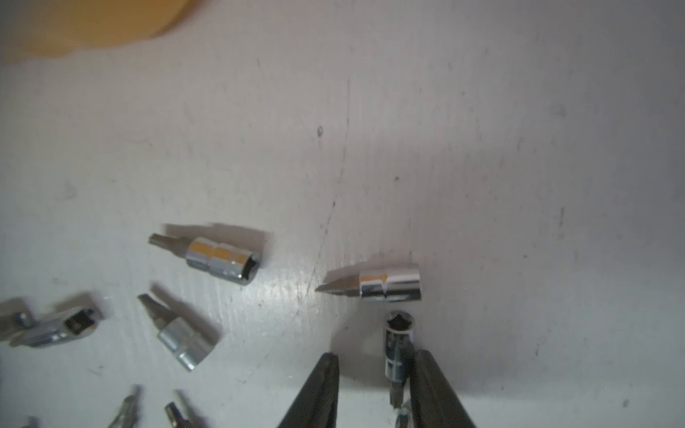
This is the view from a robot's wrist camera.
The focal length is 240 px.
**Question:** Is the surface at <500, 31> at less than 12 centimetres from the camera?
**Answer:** Yes.

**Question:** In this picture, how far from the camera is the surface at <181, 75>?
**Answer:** Approx. 8 centimetres.

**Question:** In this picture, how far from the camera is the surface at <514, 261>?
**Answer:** Approx. 8 centimetres.

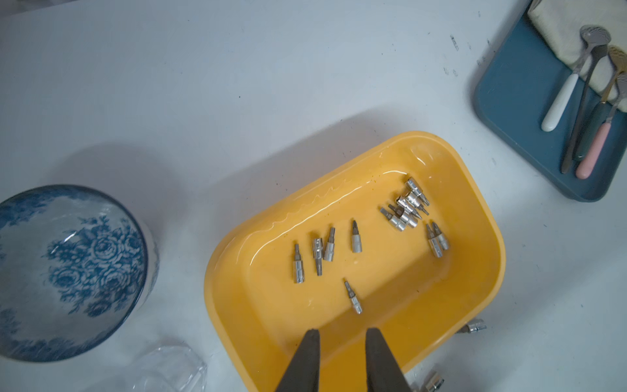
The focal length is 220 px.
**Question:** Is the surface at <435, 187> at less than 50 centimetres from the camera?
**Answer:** Yes.

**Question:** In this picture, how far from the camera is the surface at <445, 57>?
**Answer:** Approx. 30 centimetres.

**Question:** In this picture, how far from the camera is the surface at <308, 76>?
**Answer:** Approx. 27 centimetres.

